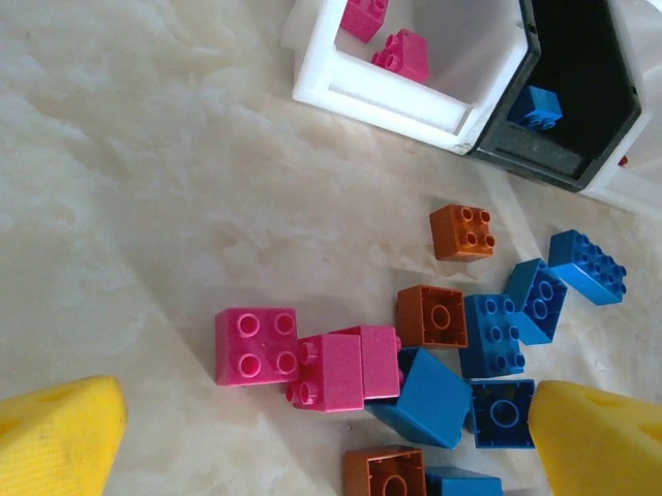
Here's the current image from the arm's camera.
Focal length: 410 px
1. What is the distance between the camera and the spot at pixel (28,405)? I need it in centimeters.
The camera's distance to the spot at pixel (28,405) comes out to 7.5 cm.
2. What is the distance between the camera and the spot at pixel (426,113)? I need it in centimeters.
The camera's distance to the spot at pixel (426,113) comes out to 23.8 cm.
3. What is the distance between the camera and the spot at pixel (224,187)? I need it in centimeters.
The camera's distance to the spot at pixel (224,187) comes out to 20.4 cm.
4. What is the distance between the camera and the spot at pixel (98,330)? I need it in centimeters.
The camera's distance to the spot at pixel (98,330) comes out to 16.1 cm.
